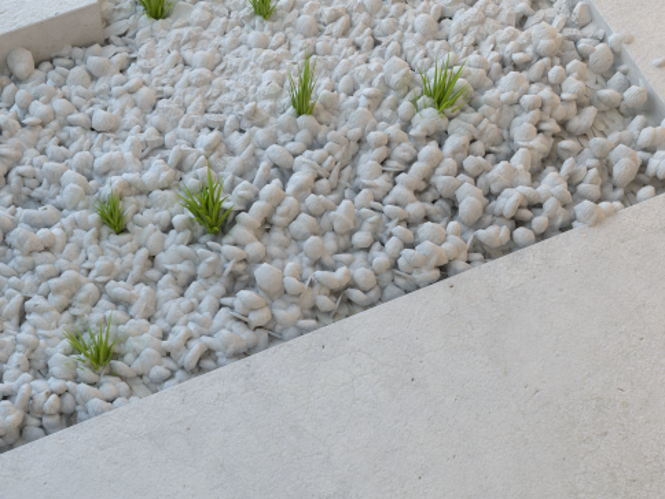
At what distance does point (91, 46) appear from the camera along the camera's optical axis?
2.24 metres

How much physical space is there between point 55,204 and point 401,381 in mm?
661

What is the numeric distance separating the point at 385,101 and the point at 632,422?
700 mm

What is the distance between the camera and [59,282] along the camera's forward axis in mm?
1937

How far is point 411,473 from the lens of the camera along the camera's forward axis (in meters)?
1.81

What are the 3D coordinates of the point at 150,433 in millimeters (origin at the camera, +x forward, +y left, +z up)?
(1812, 276, -277)

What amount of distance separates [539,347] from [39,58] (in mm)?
1017

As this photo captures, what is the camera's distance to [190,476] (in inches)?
70.2

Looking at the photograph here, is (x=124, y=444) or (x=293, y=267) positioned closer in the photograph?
(x=124, y=444)

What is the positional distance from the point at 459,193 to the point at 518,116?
0.70 feet

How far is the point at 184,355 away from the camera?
1.92 meters

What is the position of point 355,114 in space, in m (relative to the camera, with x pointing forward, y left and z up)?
(2.12, -0.04, 0.22)

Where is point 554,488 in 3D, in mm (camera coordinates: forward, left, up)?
(1816, -333, -357)

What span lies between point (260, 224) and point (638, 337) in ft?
2.07

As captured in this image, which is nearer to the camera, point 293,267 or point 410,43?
point 293,267

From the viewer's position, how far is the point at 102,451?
5.88ft

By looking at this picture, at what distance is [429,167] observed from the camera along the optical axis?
2.09 metres

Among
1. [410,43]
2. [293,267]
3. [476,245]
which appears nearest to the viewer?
[293,267]

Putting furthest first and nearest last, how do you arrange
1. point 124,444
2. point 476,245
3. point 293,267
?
point 476,245
point 293,267
point 124,444

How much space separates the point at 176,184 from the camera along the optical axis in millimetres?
2076

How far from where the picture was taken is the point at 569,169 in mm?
2106

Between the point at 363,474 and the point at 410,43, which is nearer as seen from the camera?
the point at 363,474

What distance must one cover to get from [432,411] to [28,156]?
82 cm
